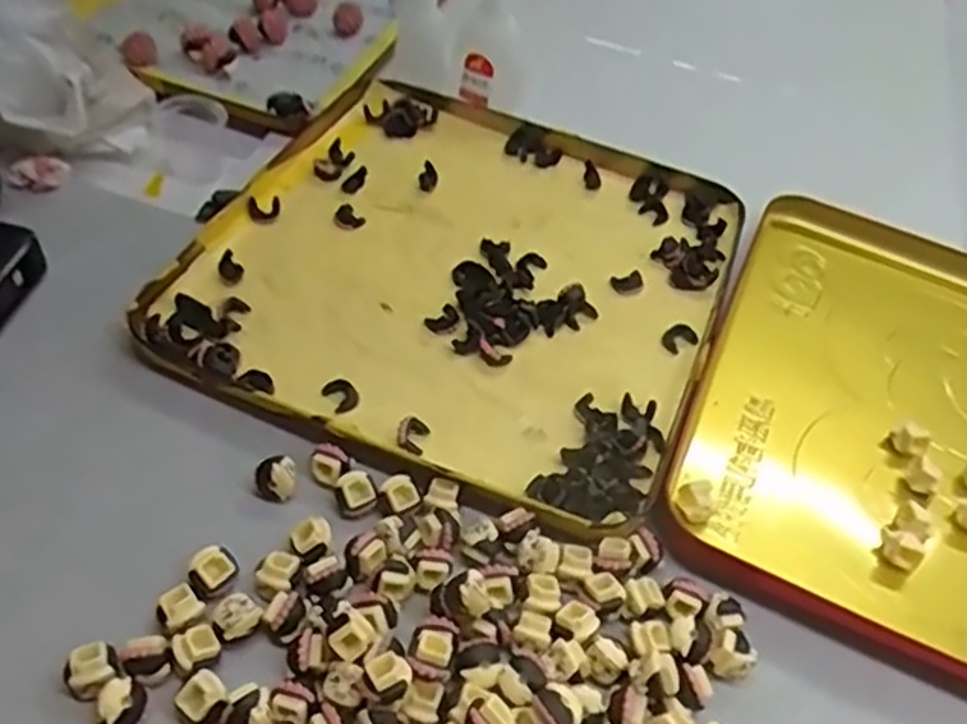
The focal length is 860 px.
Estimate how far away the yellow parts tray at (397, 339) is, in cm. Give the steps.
Edge pixels: (151, 281), (663, 480)
Actual size ≈ 27.7 cm
Size in pixels = √((663 - 151)² + (480 - 281)²) = 549 px
Distance from the camera = focal length · actual size / size in pixels = 860 · 27.7 / 549 = 43.4 cm
